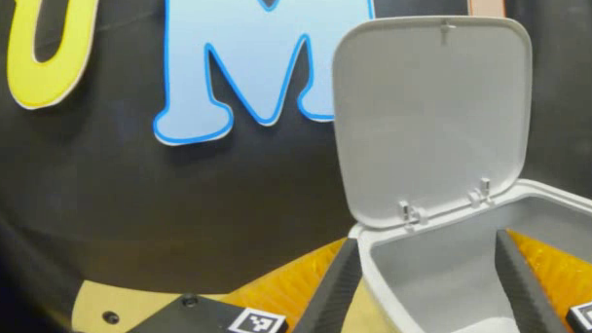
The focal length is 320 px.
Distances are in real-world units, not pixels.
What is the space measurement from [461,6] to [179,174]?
0.652m

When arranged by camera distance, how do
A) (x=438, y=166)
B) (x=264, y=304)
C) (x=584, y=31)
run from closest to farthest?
(x=264, y=304)
(x=438, y=166)
(x=584, y=31)

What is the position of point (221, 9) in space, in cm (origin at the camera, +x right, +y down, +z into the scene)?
(-13.7, -25.5, 42.3)

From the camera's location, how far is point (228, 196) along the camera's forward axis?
0.528m

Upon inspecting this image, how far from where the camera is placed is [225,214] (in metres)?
0.537

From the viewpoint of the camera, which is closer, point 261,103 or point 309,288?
point 309,288

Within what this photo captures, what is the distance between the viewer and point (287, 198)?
54.1cm

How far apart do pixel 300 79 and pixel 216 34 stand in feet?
0.518

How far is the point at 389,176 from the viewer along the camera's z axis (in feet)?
0.898

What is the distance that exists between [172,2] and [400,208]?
1.529ft

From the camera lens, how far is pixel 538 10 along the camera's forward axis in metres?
0.509

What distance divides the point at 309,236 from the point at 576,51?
790 mm

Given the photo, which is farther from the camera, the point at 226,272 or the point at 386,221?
the point at 226,272

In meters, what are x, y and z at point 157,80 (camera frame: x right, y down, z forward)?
(-0.235, -0.133, 0.455)

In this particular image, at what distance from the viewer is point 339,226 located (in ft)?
1.866

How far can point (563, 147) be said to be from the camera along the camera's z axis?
22.17 inches

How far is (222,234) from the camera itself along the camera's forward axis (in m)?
0.548
